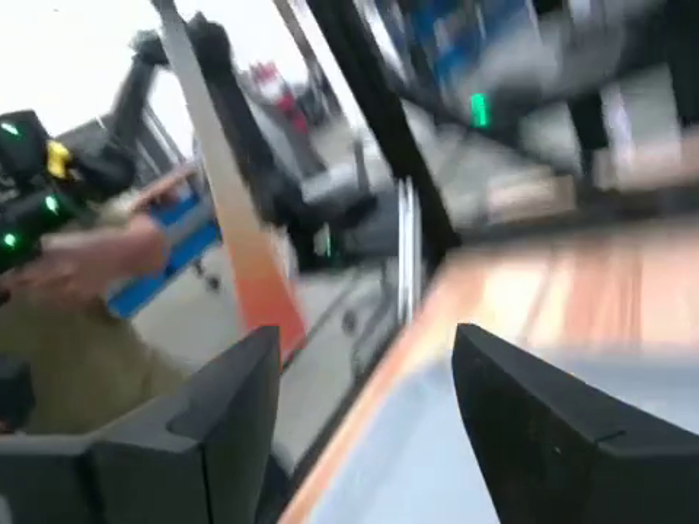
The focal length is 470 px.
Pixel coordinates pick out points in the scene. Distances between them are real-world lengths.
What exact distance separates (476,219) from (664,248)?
22.1 cm

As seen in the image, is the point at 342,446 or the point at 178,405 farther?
the point at 342,446

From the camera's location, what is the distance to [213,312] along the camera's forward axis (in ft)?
8.862

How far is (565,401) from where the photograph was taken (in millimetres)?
70

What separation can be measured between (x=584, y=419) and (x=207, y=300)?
2.964 meters

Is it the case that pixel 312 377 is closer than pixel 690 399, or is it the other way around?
pixel 690 399

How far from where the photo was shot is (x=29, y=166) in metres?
0.374

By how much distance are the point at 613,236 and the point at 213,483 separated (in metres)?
0.551

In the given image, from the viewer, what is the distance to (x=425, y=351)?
20.03 inches

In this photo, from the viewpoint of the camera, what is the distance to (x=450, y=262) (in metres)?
0.646

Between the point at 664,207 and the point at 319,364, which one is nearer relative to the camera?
the point at 664,207

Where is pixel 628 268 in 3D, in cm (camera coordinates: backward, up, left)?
(-46.8, -0.6, -26.8)

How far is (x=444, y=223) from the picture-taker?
1.939ft

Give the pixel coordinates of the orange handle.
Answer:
(252, 277)

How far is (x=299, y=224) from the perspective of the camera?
0.734 metres

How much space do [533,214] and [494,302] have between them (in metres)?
0.137

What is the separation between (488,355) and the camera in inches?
3.42

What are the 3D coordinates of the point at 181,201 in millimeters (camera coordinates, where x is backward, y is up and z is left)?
(-2516, 328, 916)
